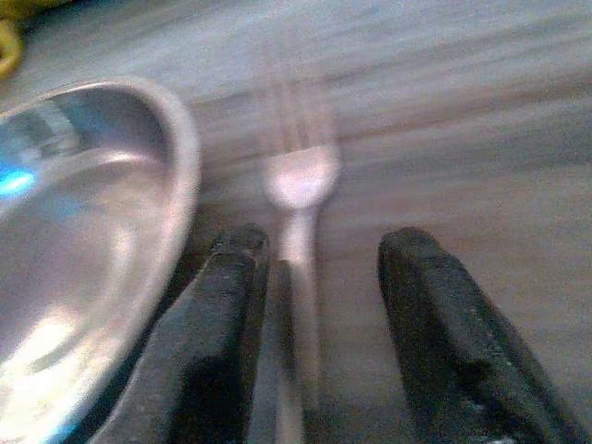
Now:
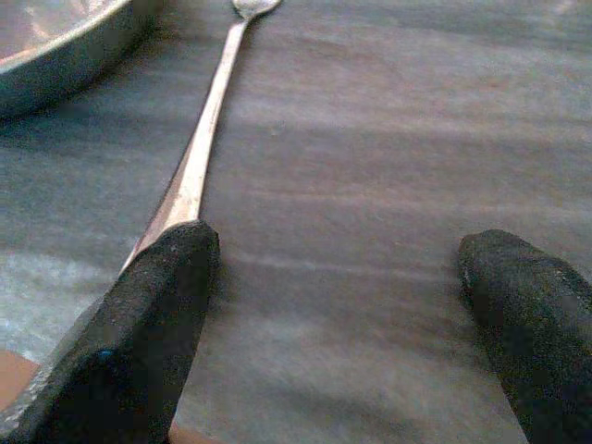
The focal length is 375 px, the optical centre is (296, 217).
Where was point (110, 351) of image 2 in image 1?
on the gripper
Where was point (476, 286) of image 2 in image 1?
on the gripper
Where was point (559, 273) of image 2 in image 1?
on the gripper
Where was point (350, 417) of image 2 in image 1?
out of view
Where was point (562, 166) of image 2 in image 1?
out of view
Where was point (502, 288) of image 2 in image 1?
on the gripper
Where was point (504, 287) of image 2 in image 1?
on the gripper
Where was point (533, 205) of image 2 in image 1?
out of view
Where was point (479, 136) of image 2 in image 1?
out of view
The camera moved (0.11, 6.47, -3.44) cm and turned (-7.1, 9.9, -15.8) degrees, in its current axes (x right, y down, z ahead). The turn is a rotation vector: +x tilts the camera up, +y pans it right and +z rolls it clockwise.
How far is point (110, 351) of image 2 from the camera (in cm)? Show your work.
Match in image 1: it moves with the camera, so can't triangulate
Depth by eye ≈ 5.5 cm
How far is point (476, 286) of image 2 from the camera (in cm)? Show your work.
Match in image 1: it moves with the camera, so can't triangulate
Depth by eye ≈ 9.2 cm
